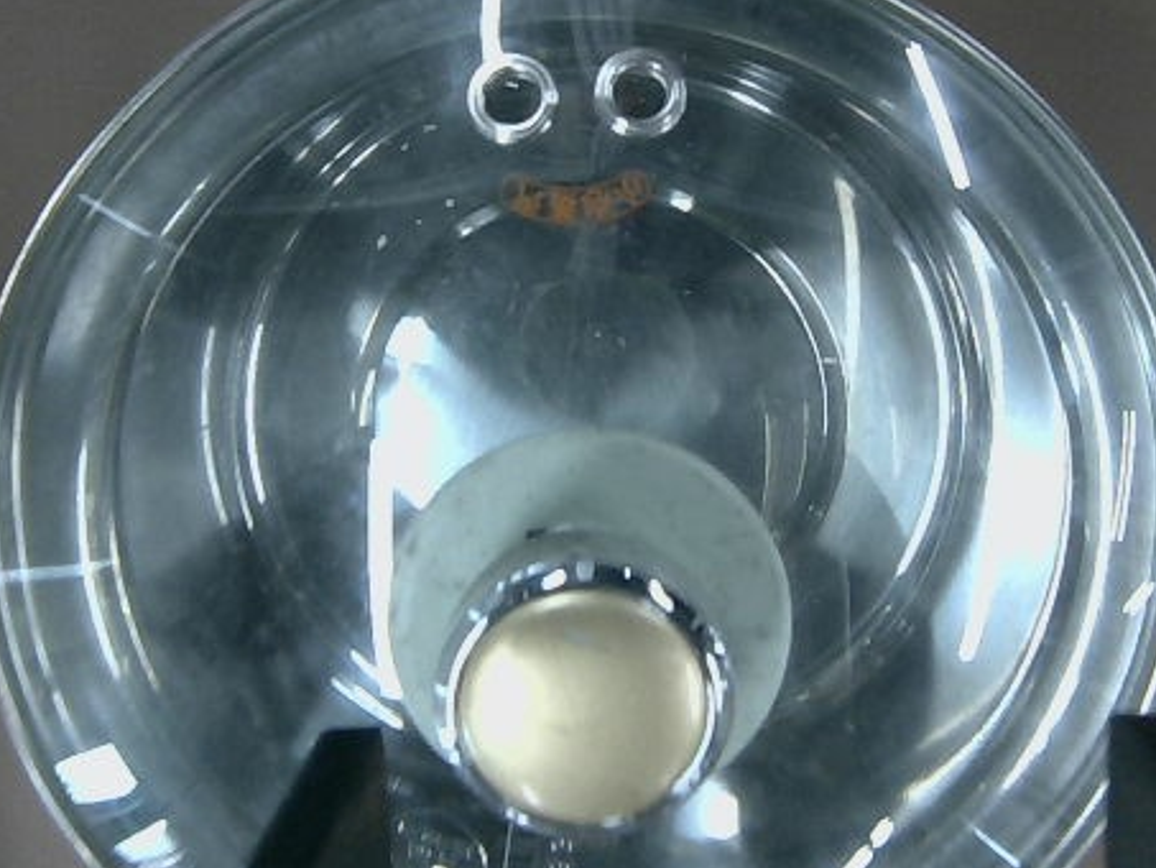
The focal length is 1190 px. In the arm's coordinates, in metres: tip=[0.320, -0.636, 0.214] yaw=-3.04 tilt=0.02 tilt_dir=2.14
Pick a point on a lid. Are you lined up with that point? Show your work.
Lid: at (330, 407)
Spot straight below the gripper: (728, 681)
Error right in the picture ≈ -0.085 m
Error up in the picture ≈ 0.024 m
Picture right, in the arm's axes = (cos(yaw), sin(yaw)) = (cos(-3.04), sin(-3.04)) = (-0.995, -0.101)
Picture up, in the arm's axes = (-sin(yaw), cos(yaw)) = (0.101, -0.995)
Move = error right * picture right + error up * picture up = -0.085 * (-0.995, -0.101) + 0.024 * (0.101, -0.995) = (0.087, -0.015) m
Goal = tip + move = (0.320, -0.636) + (0.087, -0.015) = (0.407, -0.651) m
Distance to move = sqrt(0.087^2 + (-0.015)^2) = 0.088 m
Lined up (within 0.02 m)? 0.088 >= 0.02, so no
